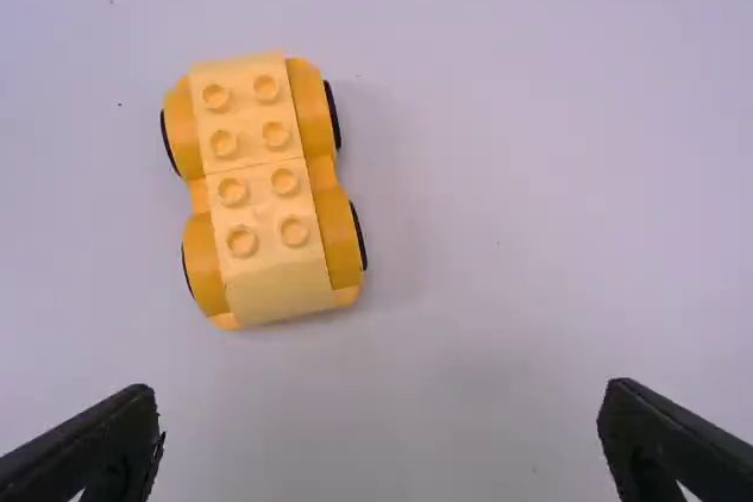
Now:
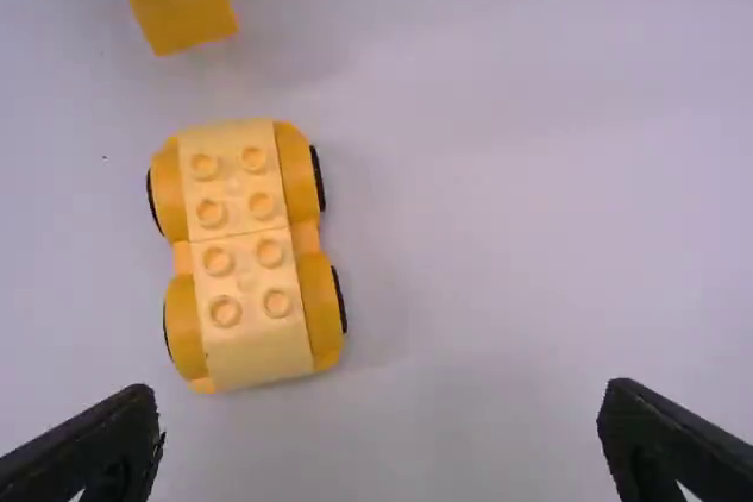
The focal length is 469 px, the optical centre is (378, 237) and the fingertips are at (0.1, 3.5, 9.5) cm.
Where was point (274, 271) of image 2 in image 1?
[290, 200]
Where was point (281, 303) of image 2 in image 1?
[298, 233]
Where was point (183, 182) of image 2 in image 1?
[196, 114]
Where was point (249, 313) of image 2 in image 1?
[266, 243]
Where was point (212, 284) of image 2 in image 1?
[228, 215]
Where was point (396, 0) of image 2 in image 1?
out of view
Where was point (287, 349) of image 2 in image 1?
[305, 281]
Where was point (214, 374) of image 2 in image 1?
[233, 307]
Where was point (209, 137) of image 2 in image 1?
[221, 68]
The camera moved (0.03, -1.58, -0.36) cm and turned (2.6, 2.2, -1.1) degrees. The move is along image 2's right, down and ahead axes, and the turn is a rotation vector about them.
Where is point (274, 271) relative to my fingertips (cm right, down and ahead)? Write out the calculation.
In image 1: (290, 200)
Lens distortion: small
Without the rotation = (290, 200) rotated by (-2.6, -2.2, 1.1) degrees = (272, 219)
Disparity in y = 219 - 271 = -52 px
Pixels from centre = 219 - 237 = -18 px
Depth = (focal length · move down - pixels from centre · move ahead) / disparity = (469 · (-1.58) - (-18) · (-0.36)) / (-52) = (-741.02 - 6.48) / (-52) = -747.5 / (-52) = 14.4 cm
Right of the camera = (x - centre x) · depth / focal length = (274 - 378) · 14.4 / 469 = -3.2 cm
Down from the camera = (y - centre y) · depth / focal length = (271 - 237) · 14.4 / 469 = 1.0 cm
From the fingertips = (right, down, depth) - fingertips = (-3.2, 1.0, 14.4) - (0.1, 3.5, 9.5) = (-3.3, -2.5, 4.9) cm
Would the fingertips close on that exact spot? no
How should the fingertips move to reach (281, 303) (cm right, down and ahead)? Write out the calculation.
In image 1: (298, 233)
Lens distortion: small
Without the rotation = (298, 233) rotated by (-2.6, -2.2, 1.1) degrees = (279, 253)
Disparity in y = 253 - 303 = -50 px
Pixels from centre = 253 - 237 = 16 px
Depth = (focal length · move down - pixels from centre · move ahead) / disparity = (469 · (-1.58) - 16 · (-0.36)) / (-50) = (-741.02 - (-5.76)) / (-50) = -735.26 / (-50) = 14.7 cm
Right of the camera = (x - centre x) · depth / focal length = (281 - 378) · 14.7 / 469 = -3.0 cm
Down from the camera = (y - centre y) · depth / focal length = (303 - 237) · 14.7 / 469 = 2.1 cm
From the fingertips = (right, down, depth) - fingertips = (-3.0, 2.1, 14.7) - (0.1, 3.5, 9.5) = (-3.1, -1.4, 5.2) cm
Would the fingertips close on that exact spot? no
